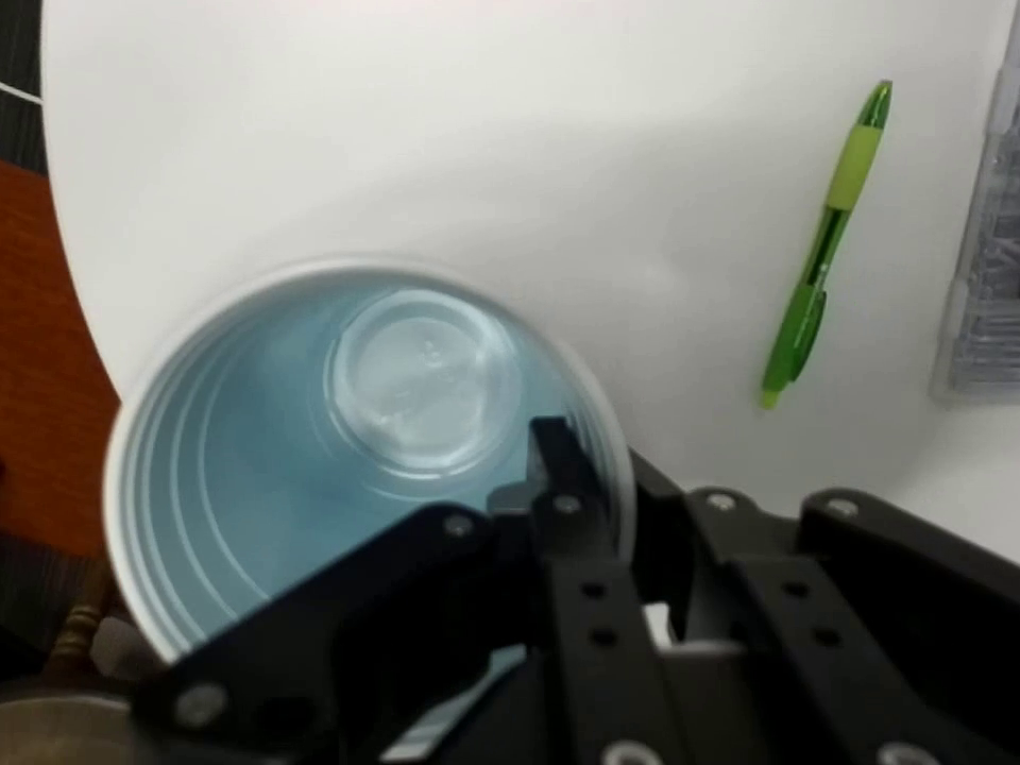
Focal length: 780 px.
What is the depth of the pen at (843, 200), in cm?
31.2
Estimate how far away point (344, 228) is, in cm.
33.6
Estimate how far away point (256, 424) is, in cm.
20.8
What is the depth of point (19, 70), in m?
1.02
